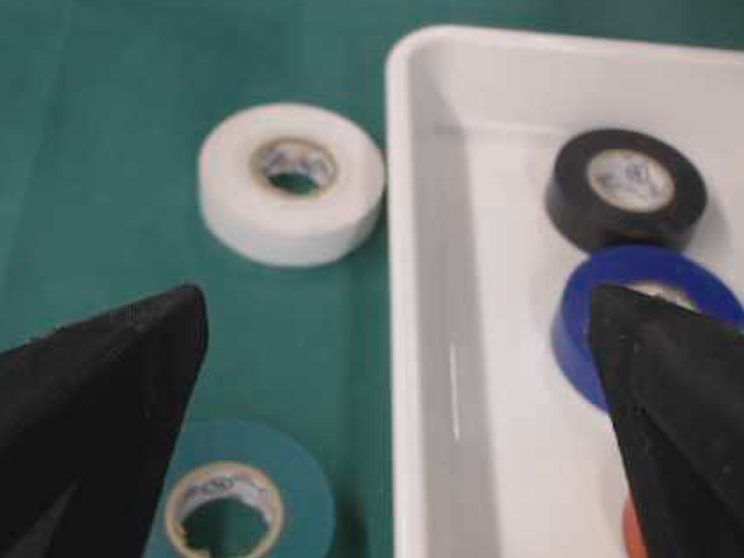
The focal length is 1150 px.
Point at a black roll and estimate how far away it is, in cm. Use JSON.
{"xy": [620, 190], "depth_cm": 49.3}
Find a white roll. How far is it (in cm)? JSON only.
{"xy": [277, 225], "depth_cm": 44.6}
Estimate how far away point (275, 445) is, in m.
0.384
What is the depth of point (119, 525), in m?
0.127
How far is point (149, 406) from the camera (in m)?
0.133
